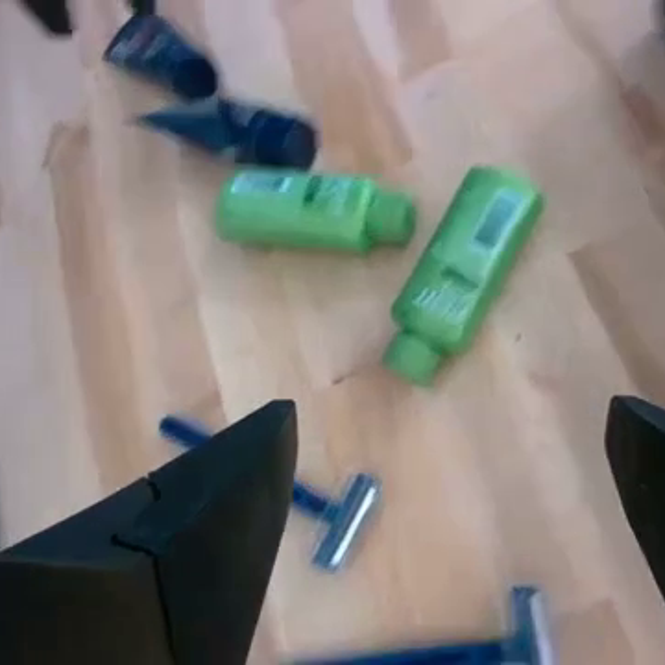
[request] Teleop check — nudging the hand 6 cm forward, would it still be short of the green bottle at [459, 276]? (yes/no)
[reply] yes
